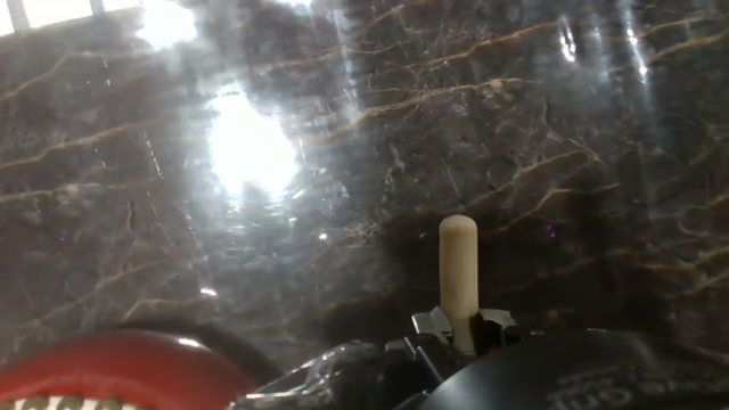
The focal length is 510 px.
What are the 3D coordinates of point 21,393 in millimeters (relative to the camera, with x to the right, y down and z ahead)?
(-139, 73, 203)

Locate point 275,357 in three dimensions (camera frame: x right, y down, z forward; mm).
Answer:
(-58, 90, 311)

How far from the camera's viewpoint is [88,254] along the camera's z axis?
29.9cm

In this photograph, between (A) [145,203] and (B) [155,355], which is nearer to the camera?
(B) [155,355]

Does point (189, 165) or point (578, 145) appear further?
point (578, 145)

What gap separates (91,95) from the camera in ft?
0.97

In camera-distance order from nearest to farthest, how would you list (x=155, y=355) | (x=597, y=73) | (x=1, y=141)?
(x=155, y=355) → (x=1, y=141) → (x=597, y=73)

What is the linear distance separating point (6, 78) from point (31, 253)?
3.97 inches

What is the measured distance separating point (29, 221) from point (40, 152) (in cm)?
4.0

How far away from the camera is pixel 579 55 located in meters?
0.32

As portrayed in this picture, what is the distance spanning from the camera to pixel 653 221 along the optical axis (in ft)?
1.08

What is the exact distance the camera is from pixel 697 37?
12.99 inches

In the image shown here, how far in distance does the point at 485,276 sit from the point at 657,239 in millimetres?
114

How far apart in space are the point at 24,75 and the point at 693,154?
1.336ft

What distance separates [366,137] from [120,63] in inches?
5.82

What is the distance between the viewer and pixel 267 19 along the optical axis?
306 mm

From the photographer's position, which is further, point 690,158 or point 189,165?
point 690,158

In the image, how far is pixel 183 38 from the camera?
0.988ft

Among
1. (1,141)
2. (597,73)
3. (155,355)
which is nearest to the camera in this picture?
(155,355)

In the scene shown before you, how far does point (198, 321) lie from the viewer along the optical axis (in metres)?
0.31

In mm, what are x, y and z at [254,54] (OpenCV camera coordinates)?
(-69, -91, 305)

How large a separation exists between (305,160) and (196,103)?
0.234 feet

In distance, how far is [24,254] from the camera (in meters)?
0.30
